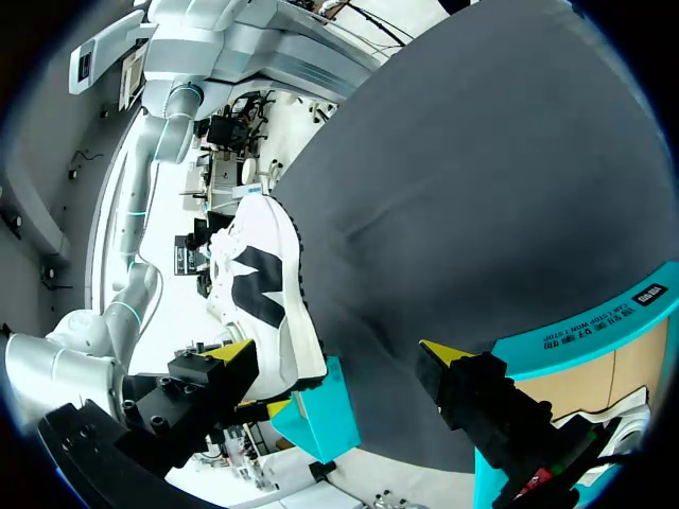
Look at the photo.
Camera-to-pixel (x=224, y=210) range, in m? The z-distance from the camera to pixel (x=224, y=210) is 3.09m.
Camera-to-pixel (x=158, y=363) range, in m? The z-distance from the camera to pixel (x=158, y=363) is 1.99m.
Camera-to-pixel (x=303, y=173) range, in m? The z-distance from the camera to pixel (x=303, y=173) is 0.68m.
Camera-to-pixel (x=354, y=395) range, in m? The z-distance from the camera to pixel (x=354, y=395) is 0.52m.
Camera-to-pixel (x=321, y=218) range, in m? The z-distance from the camera to pixel (x=321, y=218) is 0.61m.
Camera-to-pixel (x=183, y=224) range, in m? The z-distance from the camera to pixel (x=183, y=224) is 2.81m.
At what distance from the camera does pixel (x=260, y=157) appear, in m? Pixel (x=260, y=157) appears at a camera distance of 3.15m.
